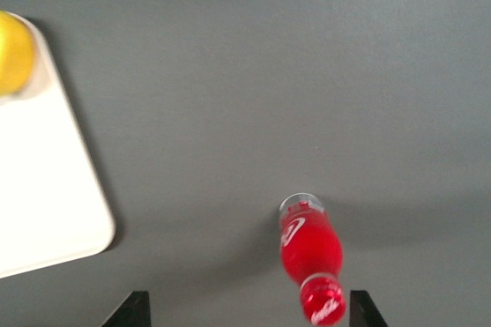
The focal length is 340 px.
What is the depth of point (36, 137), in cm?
36.5
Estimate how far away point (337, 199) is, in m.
0.381
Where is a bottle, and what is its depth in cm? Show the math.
Pixel: (311, 248)
Edges: (282, 261), (342, 258)
Span in pixels = √((342 - 282)² + (261 - 258)²) = 60 px
Actual span ≈ 4.7 cm
Depth = focal length · actual span / span in pixels = 340 · 4.7 / 60 = 26.6 cm
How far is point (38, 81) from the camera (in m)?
0.353
